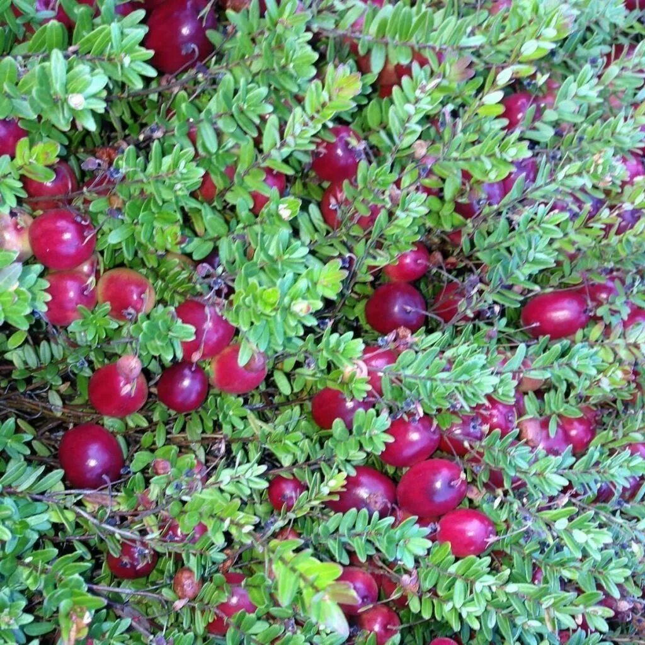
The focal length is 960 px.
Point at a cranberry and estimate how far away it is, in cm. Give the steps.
Position in the image: (431, 488)
Endpoints: (397, 499), (464, 477)
Span in pixels = sqrt((464 - 397)^2 + (499 - 477)^2) = 71 px
Actual span: about 1.8 cm
Distance = focal length * actual span / span in pixels = 960 * 1.8 / 71 = 24.3 cm
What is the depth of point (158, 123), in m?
0.227
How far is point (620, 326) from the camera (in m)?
0.261
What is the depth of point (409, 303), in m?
0.254
